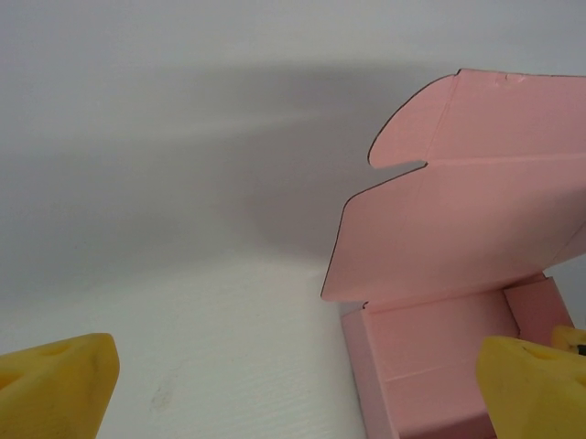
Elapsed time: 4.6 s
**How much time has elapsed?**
4.6 s

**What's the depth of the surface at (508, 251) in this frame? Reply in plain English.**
The surface at (508, 251) sits about 0.220 metres away.

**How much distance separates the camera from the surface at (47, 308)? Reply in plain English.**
The depth is 0.209 metres.

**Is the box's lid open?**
Yes, the lid is open.

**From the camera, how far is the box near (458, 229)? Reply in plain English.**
About 0.189 metres.

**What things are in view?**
Open pink box, white surface, yellow gripper fingers

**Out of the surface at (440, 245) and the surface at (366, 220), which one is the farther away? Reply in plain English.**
The surface at (440, 245) is further.

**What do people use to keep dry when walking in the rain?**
An umbrella or raincoat

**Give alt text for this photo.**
An open pink box sits on a white surface between two yellow gripper fingers.

